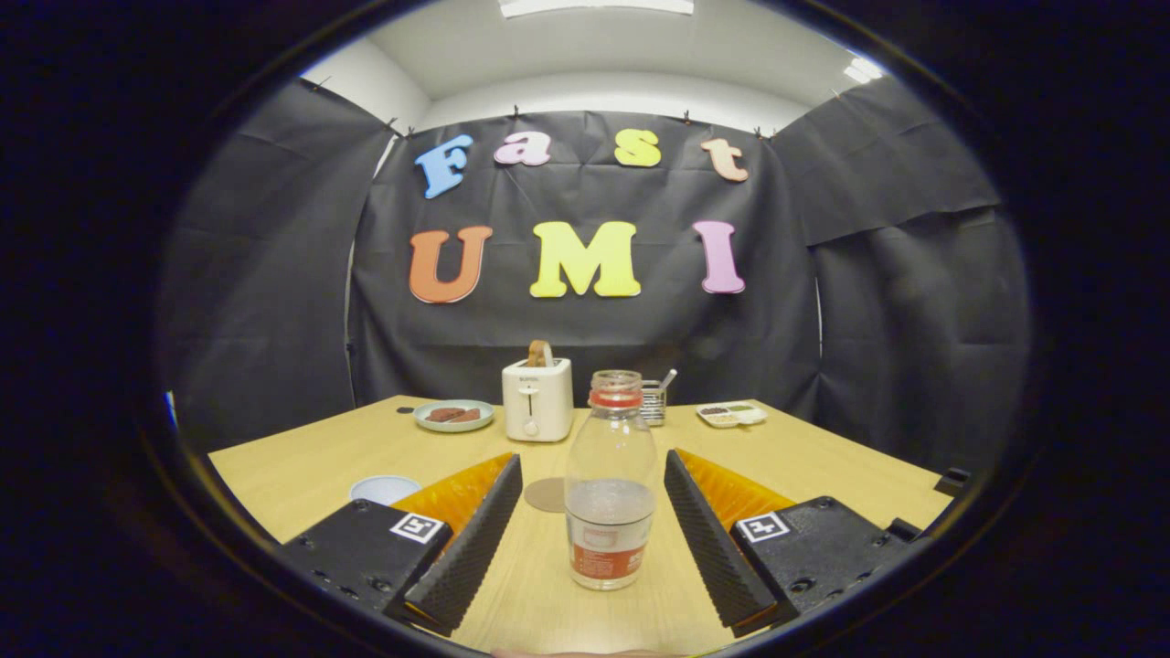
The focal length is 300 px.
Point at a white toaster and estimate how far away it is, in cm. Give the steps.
Position in the image: (537, 387)
Edges: (503, 402), (571, 399)
Size in the image = √((571 − 503)² + (402 − 399)²) = 68 px
Physical size ≈ 13.1 cm
Depth = focal length × physical size ÷ size in the image = 300 × 13.1 ÷ 68 = 57.8 cm
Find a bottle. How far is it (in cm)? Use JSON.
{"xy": [611, 540], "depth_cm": 13.2}
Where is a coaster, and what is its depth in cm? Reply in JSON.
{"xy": [546, 490], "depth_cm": 35.8}
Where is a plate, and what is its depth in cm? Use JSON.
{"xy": [464, 405], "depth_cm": 70.1}
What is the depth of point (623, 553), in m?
0.132
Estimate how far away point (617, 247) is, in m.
0.911
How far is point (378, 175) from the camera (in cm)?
91.1
